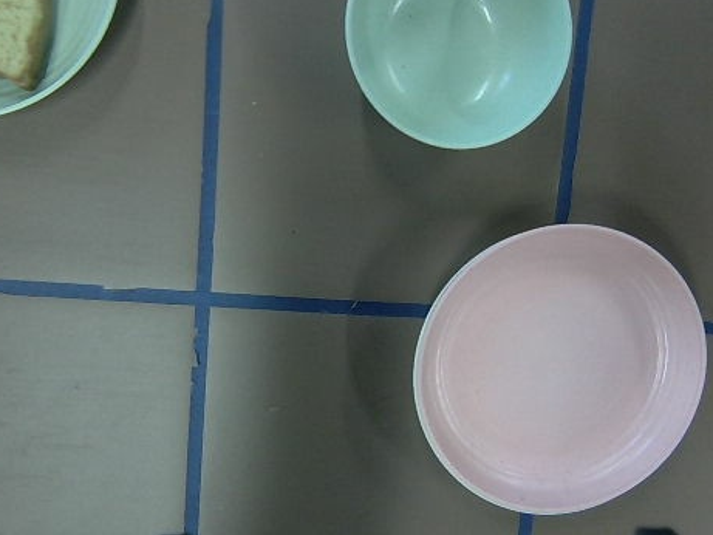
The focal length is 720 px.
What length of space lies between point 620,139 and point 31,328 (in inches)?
16.45

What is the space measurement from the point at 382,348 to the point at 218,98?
0.20 m

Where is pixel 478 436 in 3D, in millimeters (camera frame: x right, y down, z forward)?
(86, 119, 499)

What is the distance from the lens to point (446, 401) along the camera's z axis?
492mm

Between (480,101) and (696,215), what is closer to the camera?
(480,101)

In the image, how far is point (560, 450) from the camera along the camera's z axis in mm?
510

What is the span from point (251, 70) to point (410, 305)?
18.9 centimetres

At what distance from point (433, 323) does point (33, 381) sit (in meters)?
0.27

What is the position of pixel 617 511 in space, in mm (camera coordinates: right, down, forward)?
(195, 182, 531)

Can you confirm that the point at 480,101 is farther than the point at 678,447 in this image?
No

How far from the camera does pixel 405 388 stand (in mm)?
502

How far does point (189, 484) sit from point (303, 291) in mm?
156

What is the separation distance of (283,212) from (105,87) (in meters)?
0.14

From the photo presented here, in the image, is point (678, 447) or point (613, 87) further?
point (678, 447)

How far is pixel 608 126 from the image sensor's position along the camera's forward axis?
0.50 meters

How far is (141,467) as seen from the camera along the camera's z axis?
48.6 cm

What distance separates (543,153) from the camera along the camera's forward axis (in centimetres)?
49.6

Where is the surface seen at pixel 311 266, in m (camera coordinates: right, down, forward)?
(-0.030, 0.000, 0.485)

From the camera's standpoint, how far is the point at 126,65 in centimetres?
45.8

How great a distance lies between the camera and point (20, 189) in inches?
18.06

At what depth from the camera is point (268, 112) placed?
1.549 ft
